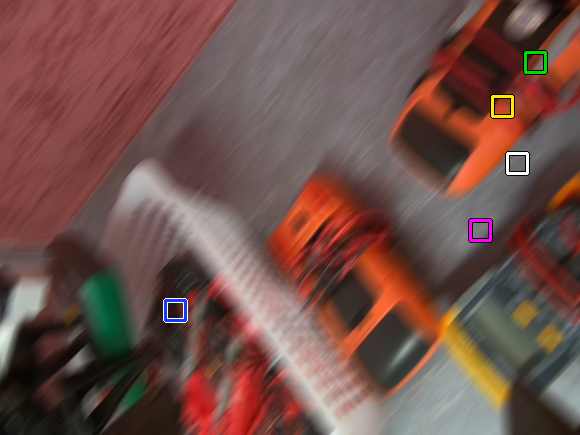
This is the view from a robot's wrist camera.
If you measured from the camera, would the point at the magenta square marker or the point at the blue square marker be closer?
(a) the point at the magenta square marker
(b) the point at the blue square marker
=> a
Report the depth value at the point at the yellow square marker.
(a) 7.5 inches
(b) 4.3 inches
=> a
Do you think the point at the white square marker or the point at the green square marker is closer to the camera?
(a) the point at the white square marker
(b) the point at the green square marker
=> b
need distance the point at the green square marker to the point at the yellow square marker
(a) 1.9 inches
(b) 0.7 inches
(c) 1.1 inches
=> c
